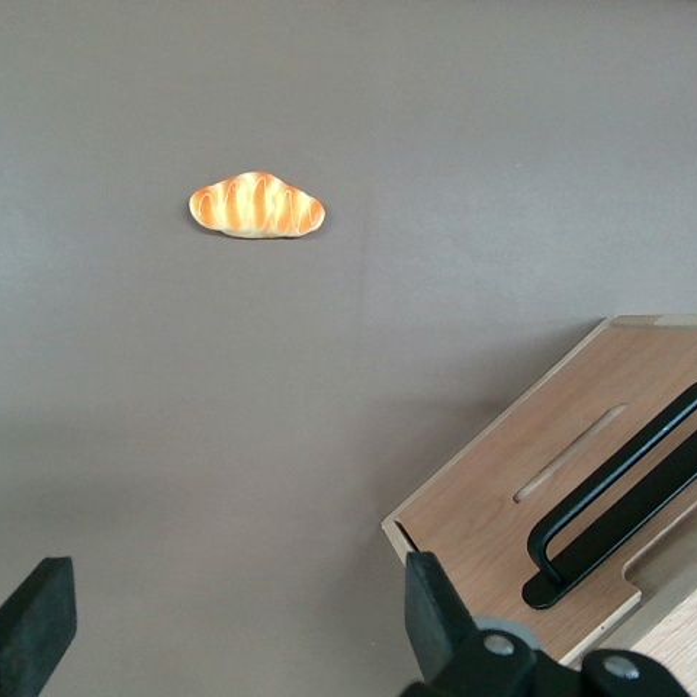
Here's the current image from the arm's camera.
**Question:** Relative move from jaws to the top drawer seen at 681,545, in m? A rough figure will do. Tell me briefly.
**Answer:** Approximately 0.24m right, 0.08m down and 0.14m forward.

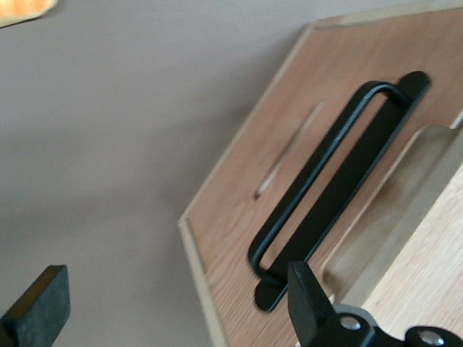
**Question:** Relative move from jaws to the top drawer seen at 398,187, in m? A rough figure will do. Tell me briefly.
**Answer:** Approximately 0.14m right, 0.01m up and 0.07m forward.

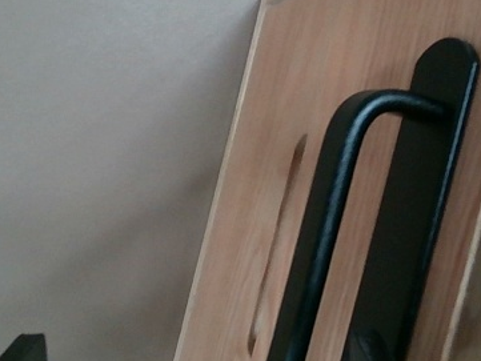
**Question:** Relative move from jaws to the top drawer seen at 432,115, in m? A rough figure will do. Tell me briefly.
**Answer:** Approximately 0.07m right, 0.06m up and 0.01m forward.

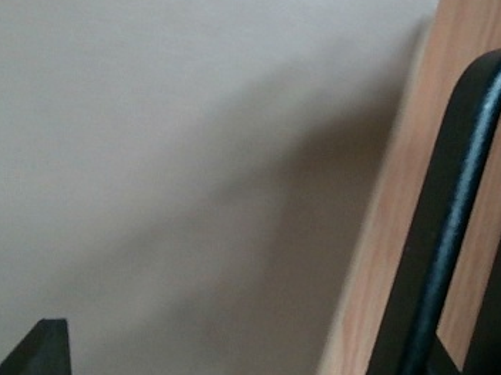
**Question:** Relative move from jaws to the handle seen at 443,229, in m? A rough figure will do. Tell me briefly.
**Answer:** Approximately 0.05m right, 0.04m up and 0.04m back.

